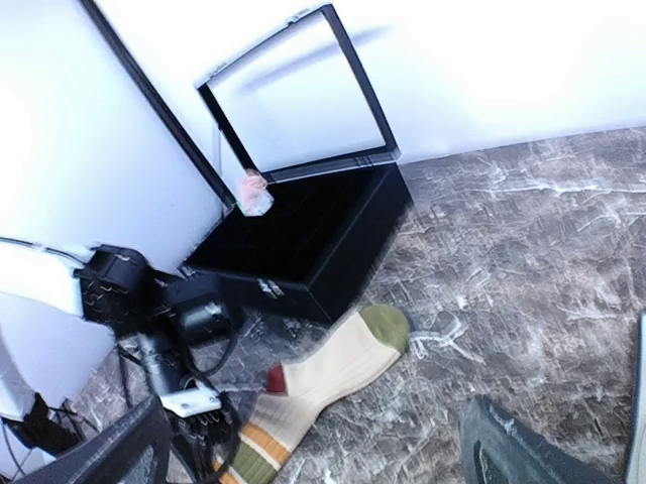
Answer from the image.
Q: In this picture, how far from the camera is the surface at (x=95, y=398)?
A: 0.51 m
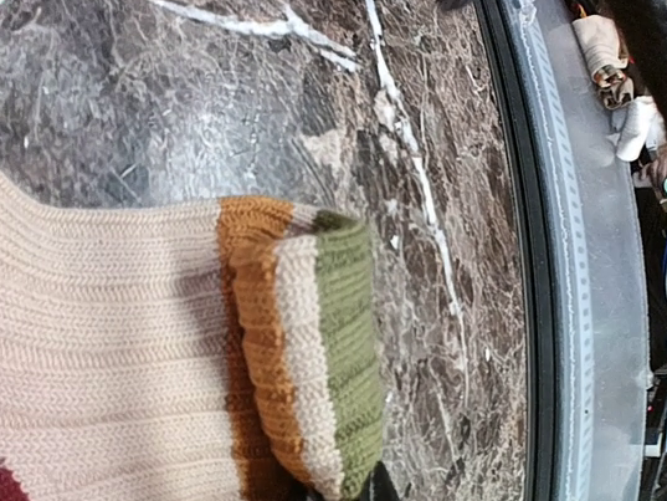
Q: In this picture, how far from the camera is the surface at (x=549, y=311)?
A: 0.22 m
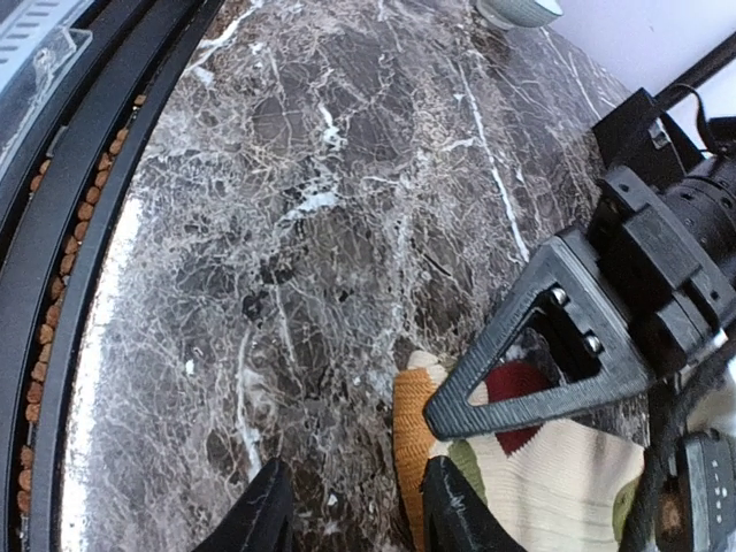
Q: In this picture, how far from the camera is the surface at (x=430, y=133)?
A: 0.23 m
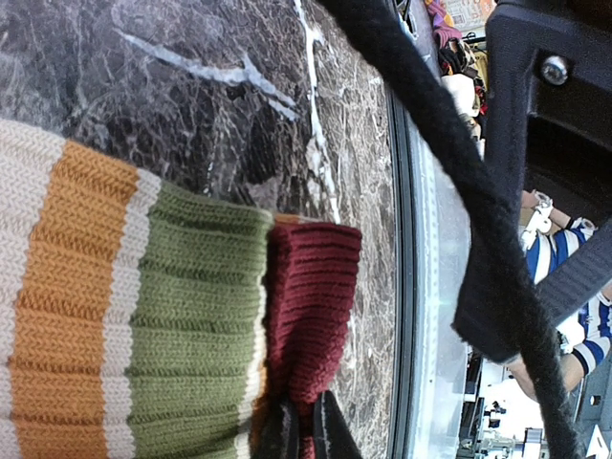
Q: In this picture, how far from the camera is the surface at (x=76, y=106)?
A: 0.05 m
